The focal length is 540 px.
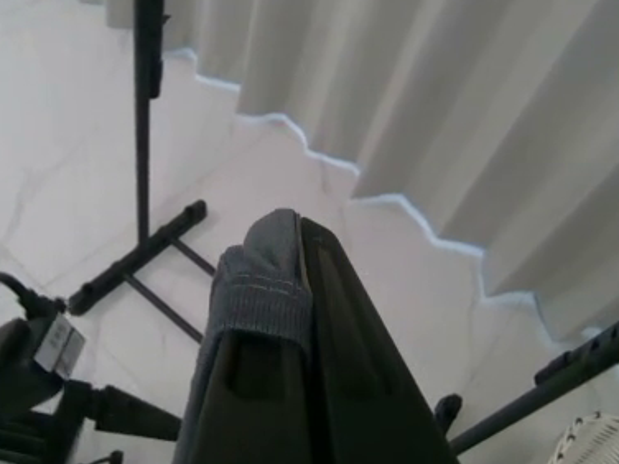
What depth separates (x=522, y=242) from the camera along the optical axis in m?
1.254

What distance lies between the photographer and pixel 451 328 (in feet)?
4.210

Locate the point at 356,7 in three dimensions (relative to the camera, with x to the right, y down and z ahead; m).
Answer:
(0.098, -0.493, 1.197)

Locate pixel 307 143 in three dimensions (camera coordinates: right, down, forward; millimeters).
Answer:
(-12, -246, 1504)

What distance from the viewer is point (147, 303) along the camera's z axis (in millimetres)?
1115

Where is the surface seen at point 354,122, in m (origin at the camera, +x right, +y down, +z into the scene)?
(0.110, -0.280, 1.392)

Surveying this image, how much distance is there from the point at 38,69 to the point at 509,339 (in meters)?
1.440

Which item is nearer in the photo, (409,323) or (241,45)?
(409,323)

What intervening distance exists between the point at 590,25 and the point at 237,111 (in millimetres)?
886

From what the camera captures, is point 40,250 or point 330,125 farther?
point 330,125

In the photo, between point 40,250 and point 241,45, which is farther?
point 241,45

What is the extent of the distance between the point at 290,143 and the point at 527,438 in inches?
36.39

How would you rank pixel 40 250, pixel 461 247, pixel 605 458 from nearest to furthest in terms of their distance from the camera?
pixel 605 458, pixel 40 250, pixel 461 247

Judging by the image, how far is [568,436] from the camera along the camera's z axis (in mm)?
679

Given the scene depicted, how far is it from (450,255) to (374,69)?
0.503m

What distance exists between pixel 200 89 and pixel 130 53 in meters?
0.249

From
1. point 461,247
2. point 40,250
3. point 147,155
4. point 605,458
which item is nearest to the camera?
point 605,458

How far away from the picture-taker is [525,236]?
1243 mm

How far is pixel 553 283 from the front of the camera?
4.194ft

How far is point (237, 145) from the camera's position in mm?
1462

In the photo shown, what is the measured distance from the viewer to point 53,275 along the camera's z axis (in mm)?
1091

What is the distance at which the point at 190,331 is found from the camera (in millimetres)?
1094

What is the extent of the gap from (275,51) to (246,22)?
138 mm
